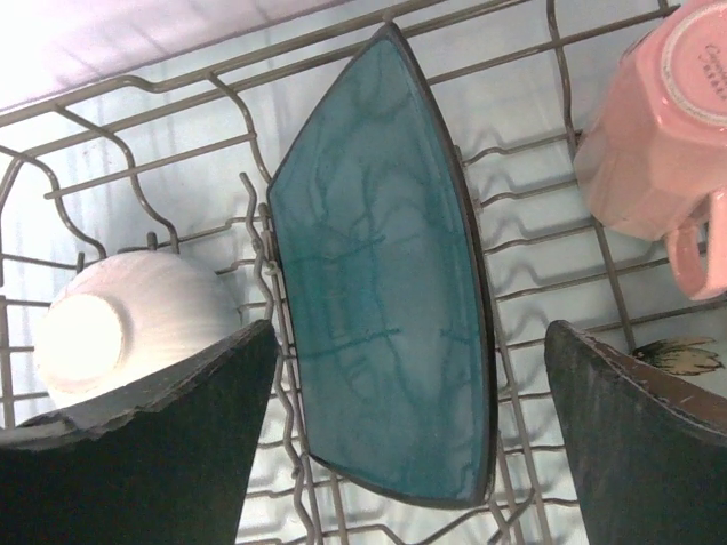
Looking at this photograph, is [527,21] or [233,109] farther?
[233,109]

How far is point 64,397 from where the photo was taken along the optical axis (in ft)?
0.905

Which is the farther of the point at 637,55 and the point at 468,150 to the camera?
the point at 468,150

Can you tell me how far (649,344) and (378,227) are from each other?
17.5cm

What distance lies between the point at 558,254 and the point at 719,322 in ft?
0.305

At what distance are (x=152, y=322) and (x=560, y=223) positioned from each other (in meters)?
0.237

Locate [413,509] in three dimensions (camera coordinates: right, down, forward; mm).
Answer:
(30, 139, 286)

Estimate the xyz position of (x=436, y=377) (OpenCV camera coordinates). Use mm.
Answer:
(25, 36, 166)

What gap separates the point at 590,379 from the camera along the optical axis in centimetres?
10.7

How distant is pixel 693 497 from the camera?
67 mm

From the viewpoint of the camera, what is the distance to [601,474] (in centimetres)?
10.1

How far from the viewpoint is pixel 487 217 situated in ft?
0.961

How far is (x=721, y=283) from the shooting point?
0.656 feet

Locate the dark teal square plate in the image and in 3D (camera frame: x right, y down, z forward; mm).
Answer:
(380,285), at (7, 5, 191)

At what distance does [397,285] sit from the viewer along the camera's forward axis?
0.595ft

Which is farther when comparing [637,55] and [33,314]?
[33,314]

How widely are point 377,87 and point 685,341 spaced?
204mm

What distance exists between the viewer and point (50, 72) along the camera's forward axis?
1.257 ft
